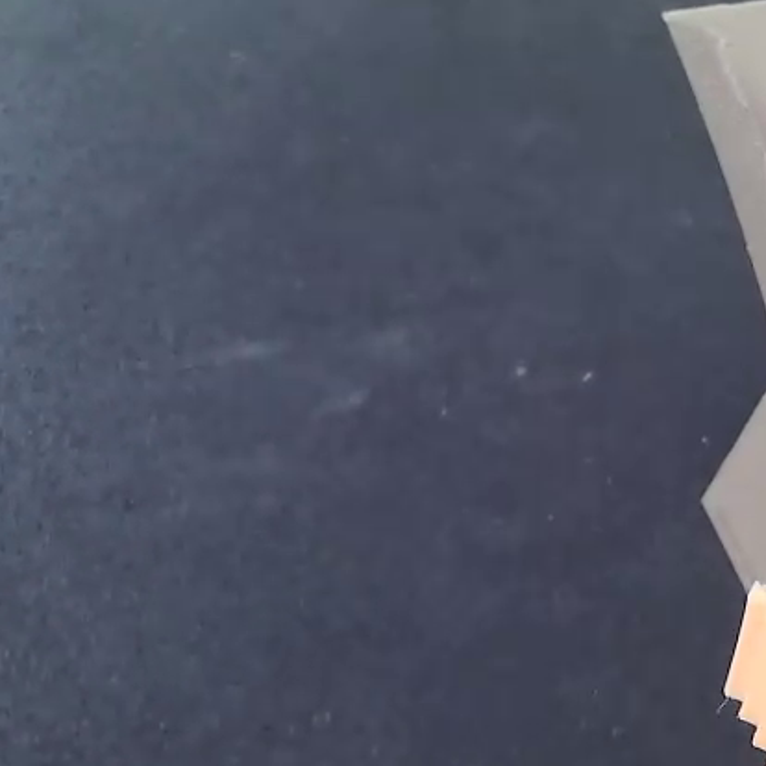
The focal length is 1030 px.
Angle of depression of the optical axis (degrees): 60
